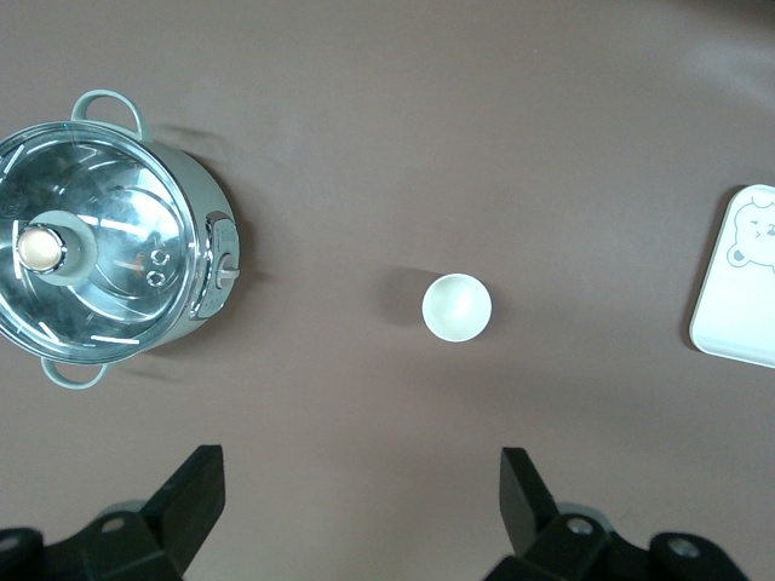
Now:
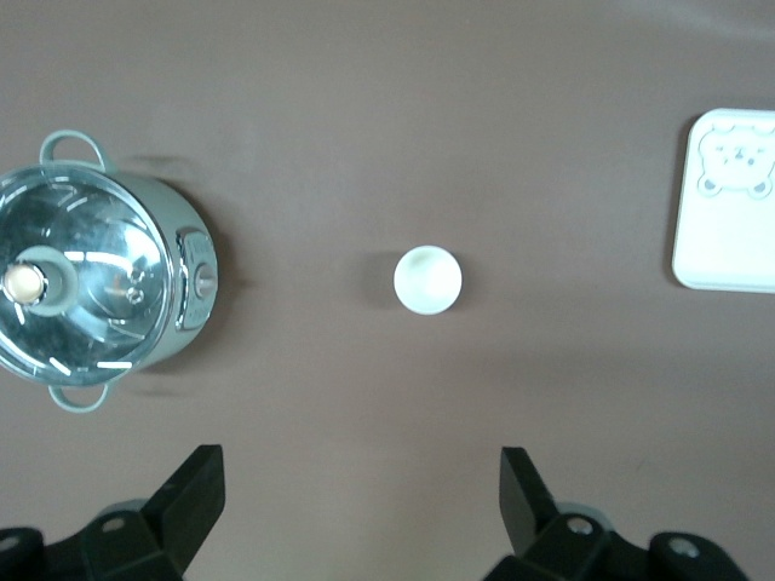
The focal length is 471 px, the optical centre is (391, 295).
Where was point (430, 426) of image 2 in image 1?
[426, 449]
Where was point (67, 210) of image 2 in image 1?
[87, 170]
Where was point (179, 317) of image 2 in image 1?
[196, 305]
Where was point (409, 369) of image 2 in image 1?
[416, 390]
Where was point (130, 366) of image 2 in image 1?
[134, 348]
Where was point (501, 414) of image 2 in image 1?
[499, 447]
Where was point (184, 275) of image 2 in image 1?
[208, 263]
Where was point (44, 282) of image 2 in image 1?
[62, 251]
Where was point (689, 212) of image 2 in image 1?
[715, 279]
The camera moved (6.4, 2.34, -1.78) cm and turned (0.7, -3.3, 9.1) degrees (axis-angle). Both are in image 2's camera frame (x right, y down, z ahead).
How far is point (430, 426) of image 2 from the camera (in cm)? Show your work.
Match in image 1: (426, 449)
Lens distortion: small
Corrected for the turn = (426, 449) rotated by (-0.7, 3.3, -9.1) degrees = (478, 447)
Shift in x = 478 - 430 = 48 px
Pixels from centre = 478 - 391 = 87 px
Depth = (focal length * move right - pixels from centre * move ahead) / shift = (471 * 6.4 - 87 * (-1.78)) / 48 = (3014.4 - (-154.86)) / 48 = 3169.26 / 48 = 66.0 cm
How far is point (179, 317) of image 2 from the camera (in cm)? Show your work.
Match in image 1: (196, 305)
Lens distortion: small
Corrected for the turn = (196, 305) rotated by (-0.7, 3.3, -9.1) degrees = (231, 338)
Shift in x = 231 - 179 = 52 px
Pixels from centre = 231 - 391 = -160 px
Depth = (focal length * move right - pixels from centre * move ahead) / shift = (471 * 6.4 - (-160) * (-1.78)) / 52 = (3014.4 - 284.8) / 52 = 2729.6 / 52 = 52.5 cm
